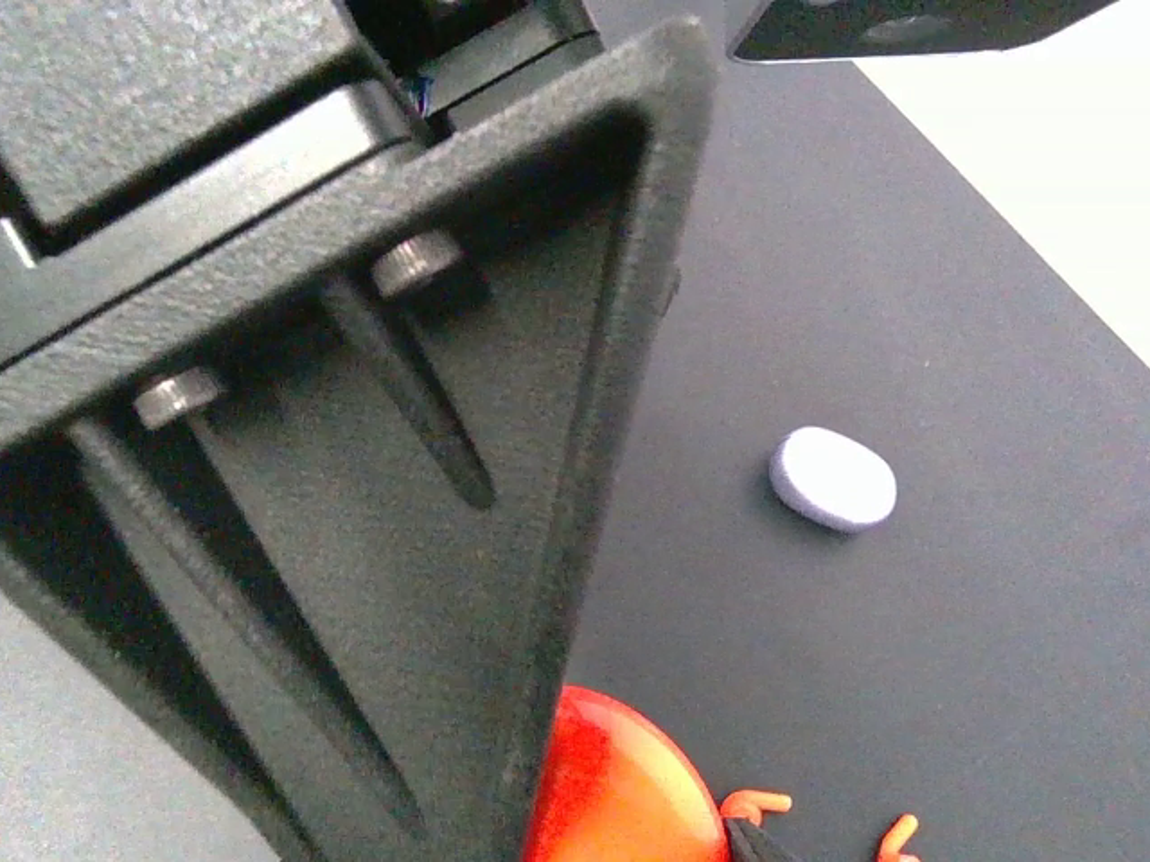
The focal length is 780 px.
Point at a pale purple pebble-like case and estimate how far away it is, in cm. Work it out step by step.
Pixel: (836, 478)
Opposite edges: (775, 452), (891, 510)
Size in pixels = √((891 - 775)² + (510 - 452)²) = 130 px
Actual size ≈ 6.1 cm
Depth = focal length · actual size / size in pixels = 780 · 6.1 / 130 = 36.6 cm
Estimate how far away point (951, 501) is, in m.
0.421
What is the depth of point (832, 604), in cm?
36.8
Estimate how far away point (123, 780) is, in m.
0.262
